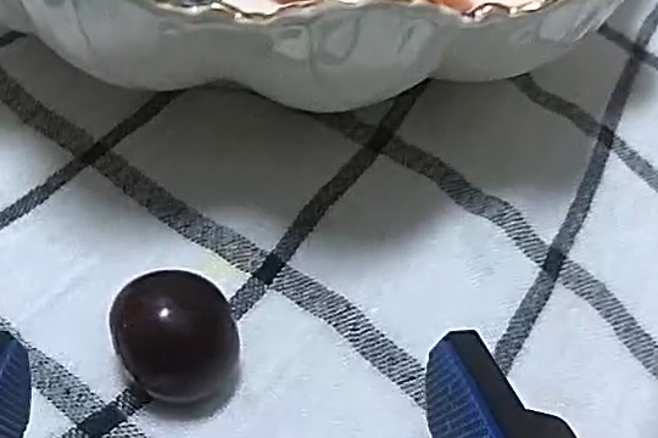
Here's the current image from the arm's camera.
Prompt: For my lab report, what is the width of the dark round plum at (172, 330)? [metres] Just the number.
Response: 0.024

